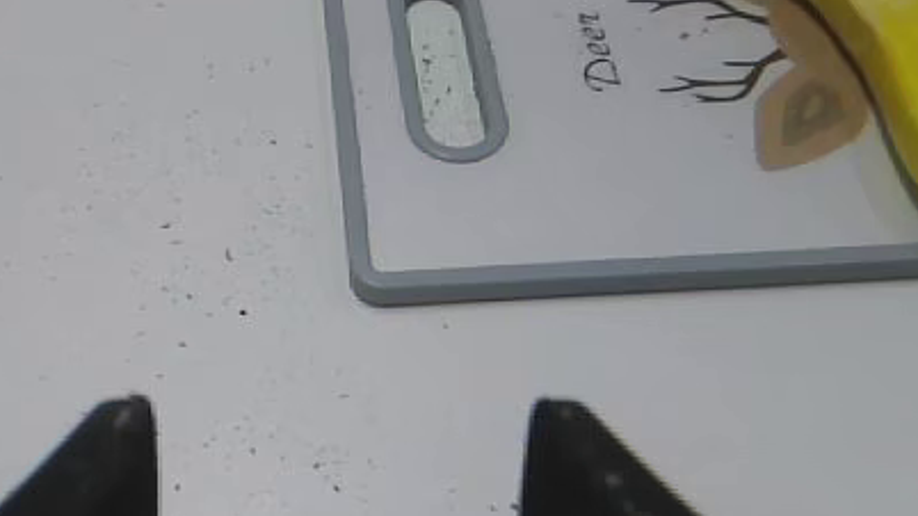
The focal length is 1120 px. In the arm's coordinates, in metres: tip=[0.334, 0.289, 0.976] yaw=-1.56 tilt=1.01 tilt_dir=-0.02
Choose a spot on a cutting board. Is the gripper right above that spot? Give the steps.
Cutting board: pixel (624, 160)
Spot straight below the gripper: below the picture
Gap right in the picture ≈ 0.119 m
Gap up in the picture ≈ 0.214 m
Picture right, in the arm's axes = (cos(yaw), sin(yaw)) = (cos(-1.56), sin(-1.56)) = (0.011, -1.000)
Picture up, in the arm's axes = (-sin(yaw), cos(yaw)) = (1.000, 0.011)
Move = gap right × picture right + gap up × picture up = 0.119 × (0.011, -1.000) + 0.214 × (1.000, 0.011) = (0.215, -0.117) m
Goal = tip + move = (0.334, 0.289) + (0.215, -0.117) = (0.549, 0.172) m
Distance to move = √(0.215² + (-0.117)²) = 0.245 m
Lined up (within 0.02 m)? 0.245 ≥ 0.02, so no
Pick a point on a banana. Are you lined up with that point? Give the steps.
Banana: pixel (898, 30)
Spot straight below the gripper: below the picture
Gap right in the picture ≈ 0.217 m
Gap up in the picture ≈ 0.252 m
Picture right, in the arm's axes = (cos(yaw), sin(yaw)) = (cos(-1.56), sin(-1.56)) = (0.011, -1.000)
Picture up, in the arm's axes = (-sin(yaw), cos(yaw)) = (1.000, 0.011)
Move = gap right × picture right + gap up × picture up = 0.217 × (0.011, -1.000) + 0.252 × (1.000, 0.011) = (0.254, -0.214) m
Goal = tip + move = (0.334, 0.289) + (0.254, -0.214) = (0.588, 0.075) m
Distance to move = √(0.254² + (-0.214)²) = 0.332 m
Lined up (within 0.02 m)? 0.332 ≥ 0.02, so no
